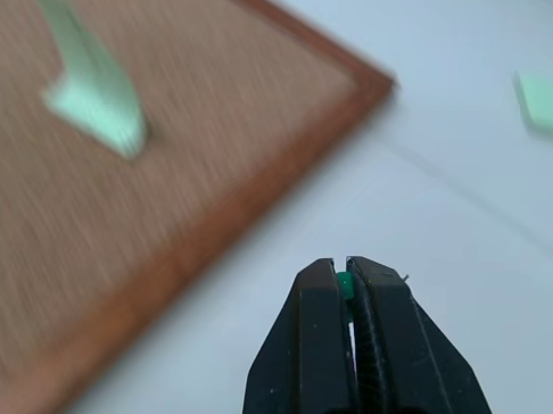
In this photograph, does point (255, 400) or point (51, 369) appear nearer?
point (255, 400)

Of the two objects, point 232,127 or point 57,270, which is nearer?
point 57,270

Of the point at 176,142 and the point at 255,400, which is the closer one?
the point at 255,400

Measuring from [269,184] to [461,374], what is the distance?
143mm

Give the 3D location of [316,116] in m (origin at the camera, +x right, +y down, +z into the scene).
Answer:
(0.021, -0.046, 0.234)

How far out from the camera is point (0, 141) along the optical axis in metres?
0.192

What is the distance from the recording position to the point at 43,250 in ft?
0.546

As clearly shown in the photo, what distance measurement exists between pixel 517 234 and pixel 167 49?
209mm

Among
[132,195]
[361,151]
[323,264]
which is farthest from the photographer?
[361,151]

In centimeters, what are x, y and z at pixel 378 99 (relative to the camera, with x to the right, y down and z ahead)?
(5.6, -5.9, 24.7)

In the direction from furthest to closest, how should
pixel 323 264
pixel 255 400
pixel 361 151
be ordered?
pixel 361 151, pixel 323 264, pixel 255 400

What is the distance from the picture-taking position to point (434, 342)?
67mm

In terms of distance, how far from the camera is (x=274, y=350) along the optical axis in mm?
69

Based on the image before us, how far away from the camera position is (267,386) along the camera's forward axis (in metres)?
0.064

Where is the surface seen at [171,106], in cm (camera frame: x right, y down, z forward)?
(-5.0, -4.8, 22.0)

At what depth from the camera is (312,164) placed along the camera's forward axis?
21.0cm

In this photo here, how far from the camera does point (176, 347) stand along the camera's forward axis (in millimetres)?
160

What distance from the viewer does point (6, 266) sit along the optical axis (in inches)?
6.32

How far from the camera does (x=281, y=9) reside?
0.930ft

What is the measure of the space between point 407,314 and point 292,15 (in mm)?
251

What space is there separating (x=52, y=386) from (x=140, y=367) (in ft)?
0.091

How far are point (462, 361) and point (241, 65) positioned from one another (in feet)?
0.701
